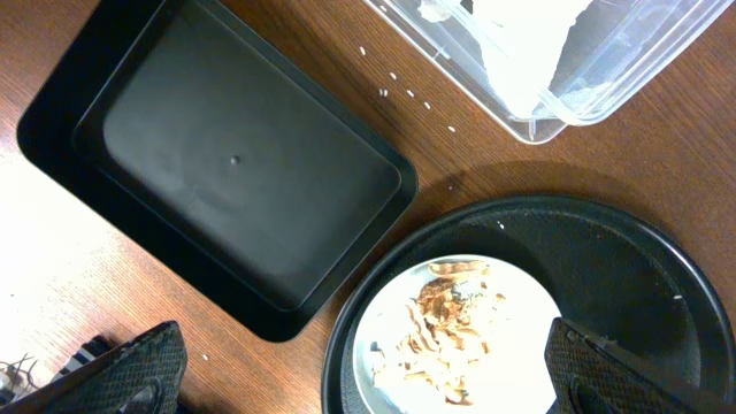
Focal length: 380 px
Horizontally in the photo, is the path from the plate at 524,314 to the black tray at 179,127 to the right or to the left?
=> left
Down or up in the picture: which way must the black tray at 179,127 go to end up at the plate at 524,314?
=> down
